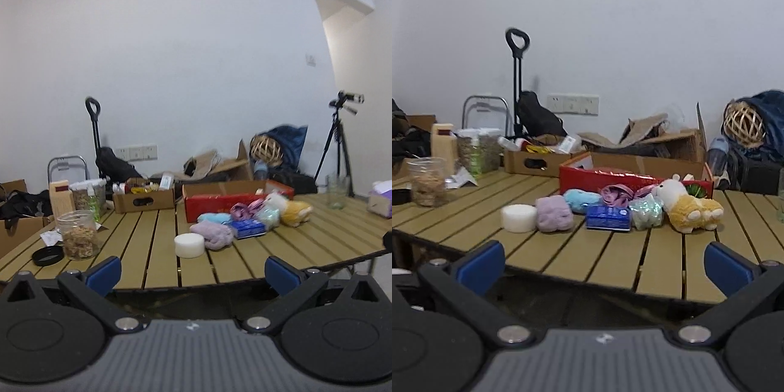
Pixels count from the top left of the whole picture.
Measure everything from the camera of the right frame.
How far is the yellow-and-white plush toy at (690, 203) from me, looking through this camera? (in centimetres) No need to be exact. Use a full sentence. The z-distance from the camera to the yellow-and-white plush toy at (690, 203) is 50 centimetres.
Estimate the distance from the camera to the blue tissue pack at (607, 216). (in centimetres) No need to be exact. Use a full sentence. Looking through the camera, the blue tissue pack at (607, 216) is about 51 centimetres away.
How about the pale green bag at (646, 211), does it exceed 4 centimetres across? yes
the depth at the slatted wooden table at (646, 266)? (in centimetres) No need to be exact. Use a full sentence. The distance from the camera to the slatted wooden table at (646, 266) is 39 centimetres.
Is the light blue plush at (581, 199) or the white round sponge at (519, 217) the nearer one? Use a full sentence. Of the white round sponge at (519, 217) and the light blue plush at (581, 199), the one nearer the lens is the white round sponge.
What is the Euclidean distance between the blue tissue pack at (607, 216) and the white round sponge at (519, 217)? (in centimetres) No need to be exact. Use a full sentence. The estimated distance from the white round sponge at (519, 217) to the blue tissue pack at (607, 216) is 14 centimetres.
